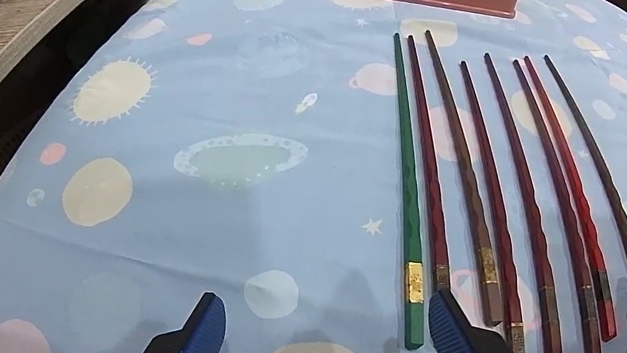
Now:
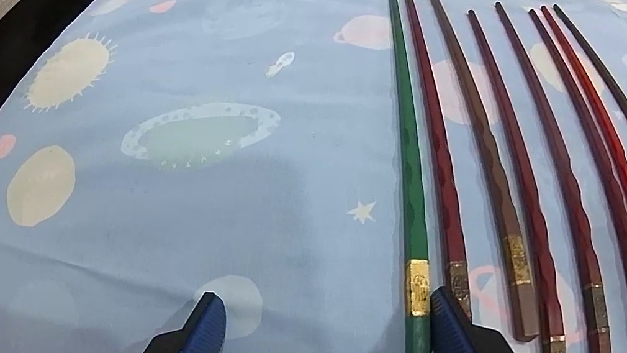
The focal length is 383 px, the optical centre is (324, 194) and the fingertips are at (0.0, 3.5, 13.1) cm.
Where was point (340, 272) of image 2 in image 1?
[354, 270]
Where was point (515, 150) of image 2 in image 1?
[491, 182]
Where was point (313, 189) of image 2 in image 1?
[334, 208]
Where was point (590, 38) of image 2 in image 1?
[568, 84]
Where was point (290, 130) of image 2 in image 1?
[315, 160]
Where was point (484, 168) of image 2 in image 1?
[465, 196]
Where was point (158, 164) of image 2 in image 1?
[209, 181]
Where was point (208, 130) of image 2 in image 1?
[248, 156]
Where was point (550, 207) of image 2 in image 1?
[516, 227]
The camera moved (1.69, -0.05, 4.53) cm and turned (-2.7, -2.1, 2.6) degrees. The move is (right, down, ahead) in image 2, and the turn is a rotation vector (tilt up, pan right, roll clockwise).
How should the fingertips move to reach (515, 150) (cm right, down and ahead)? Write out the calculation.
Match in image 1: (491, 182)
Lens distortion: too large to triangulate
Depth by eye ≈ 15.4 cm
Right of the camera ≈ 8.5 cm
Down from the camera ≈ -2.0 cm
Offset = (right, down, depth) - fingertips = (8.5, -2.0, 15.4) - (0.0, 3.5, 13.1) = (8.5, -5.5, 2.3) cm
Between the fingers? no
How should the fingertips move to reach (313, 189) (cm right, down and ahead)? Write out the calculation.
Match in image 1: (334, 208)
Lens distortion: small
Corrected for the turn = (334, 208) rotated by (2.7, 2.1, -2.6) degrees = (348, 189)
Disparity in x = 348 - 313 = 35 px
Pixels from centre = 348 - 324 = 24 px
Depth = (focal length · move right - pixels from centre · move ahead) / disparity = (383 · 1.69 - 24 · 4.53) / 35 = (647.27 - 108.72) / 35 = 538.55 / 35 = 15.4 cm
Right of the camera = (x - centre x) · depth / focal length = (313 - 324) · 15.4 / 383 = -0.4 cm
Down from the camera = (y - centre y) · depth / focal length = (189 - 194) · 15.4 / 383 = -0.2 cm
Offset = (right, down, depth) - fingertips = (-0.4, -0.2, 15.4) - (0.0, 3.5, 13.1) = (-0.4, -3.7, 2.3) cm
Between the fingers? no
